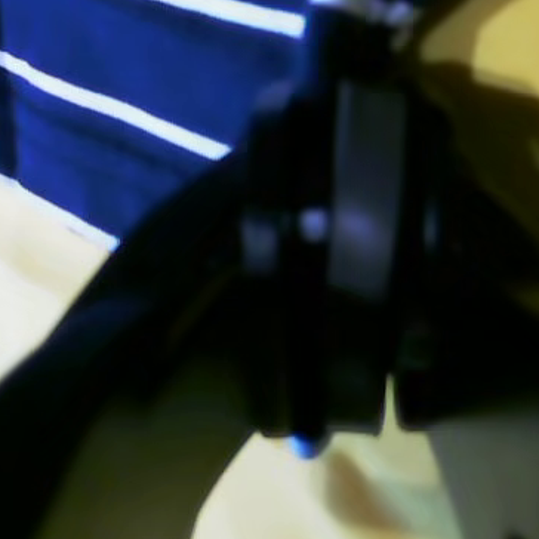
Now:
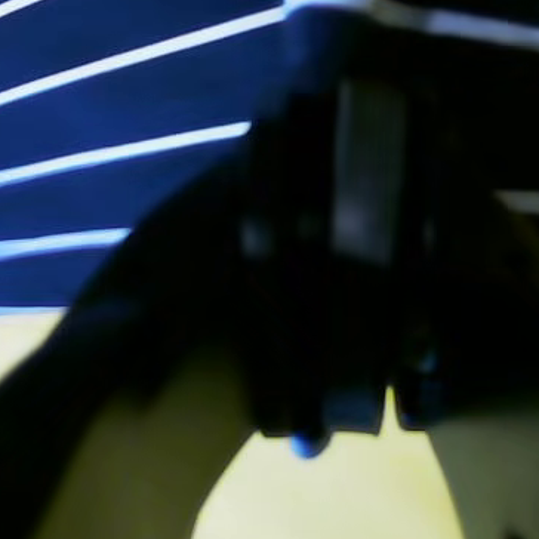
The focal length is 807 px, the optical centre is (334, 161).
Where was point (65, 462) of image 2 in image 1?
on the gripper
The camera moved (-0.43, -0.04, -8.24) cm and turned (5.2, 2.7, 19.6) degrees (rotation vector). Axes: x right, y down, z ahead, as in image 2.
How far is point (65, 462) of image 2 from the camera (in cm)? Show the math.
In image 1: it moves with the camera, so can't triangulate
Depth by eye ≈ 6.0 cm
